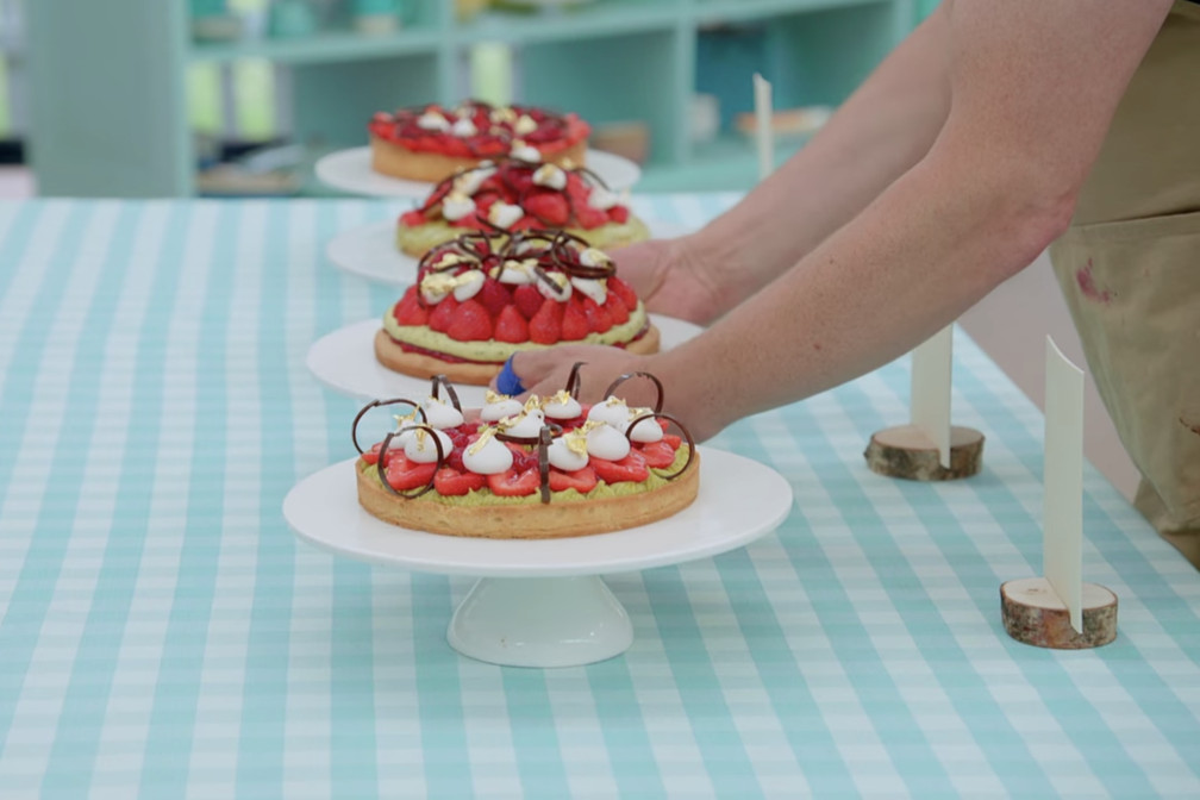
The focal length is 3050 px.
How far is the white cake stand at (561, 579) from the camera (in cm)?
195.7
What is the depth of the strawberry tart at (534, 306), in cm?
240.6
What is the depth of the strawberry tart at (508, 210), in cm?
283.7
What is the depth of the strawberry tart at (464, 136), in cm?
332.2
